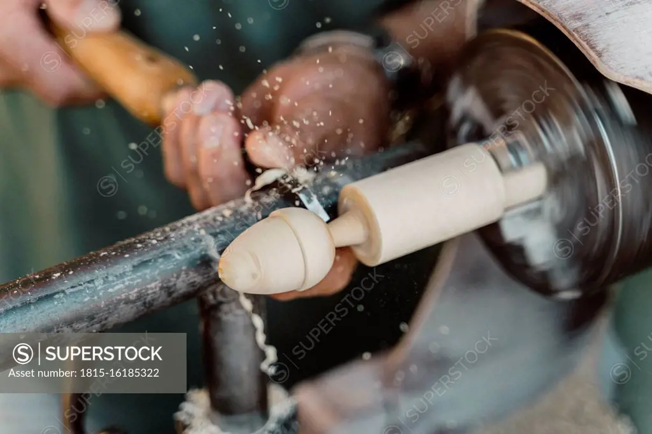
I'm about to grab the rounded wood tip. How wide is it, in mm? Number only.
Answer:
36
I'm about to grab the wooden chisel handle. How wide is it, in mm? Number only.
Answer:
40
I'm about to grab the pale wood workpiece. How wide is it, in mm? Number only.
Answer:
41
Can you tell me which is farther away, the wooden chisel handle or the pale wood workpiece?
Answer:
wooden chisel handle
